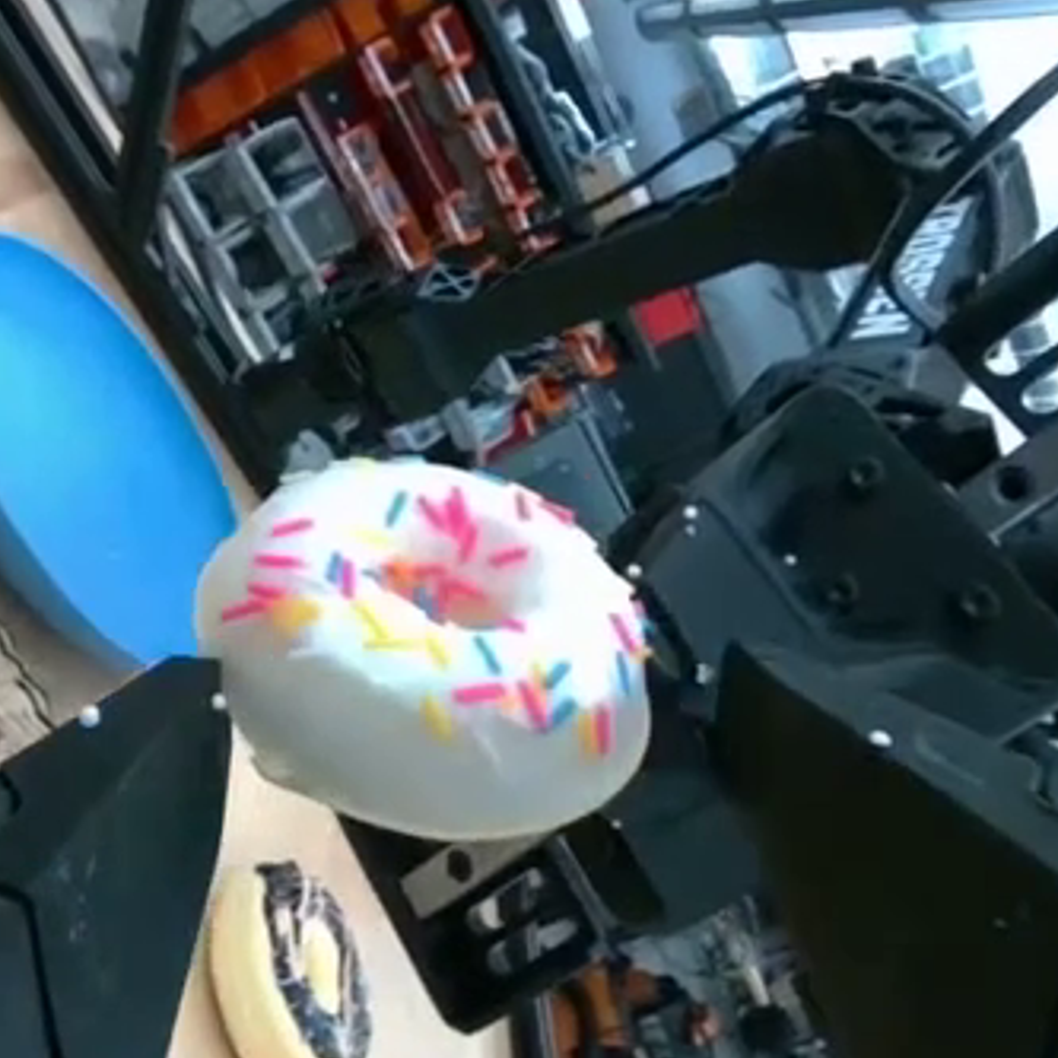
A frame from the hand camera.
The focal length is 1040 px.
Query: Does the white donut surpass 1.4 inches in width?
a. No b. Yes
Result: b. Yes
